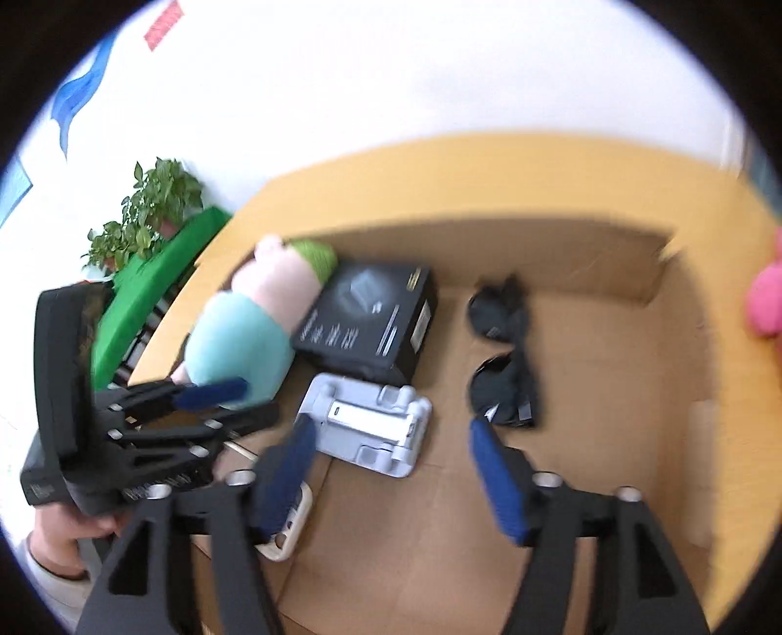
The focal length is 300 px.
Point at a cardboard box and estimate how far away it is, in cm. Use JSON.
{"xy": [367, 323], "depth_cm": 24.2}
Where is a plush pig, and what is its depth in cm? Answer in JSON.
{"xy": [243, 331], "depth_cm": 23.3}
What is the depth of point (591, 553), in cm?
12.6
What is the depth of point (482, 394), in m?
0.211
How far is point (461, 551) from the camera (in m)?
0.161
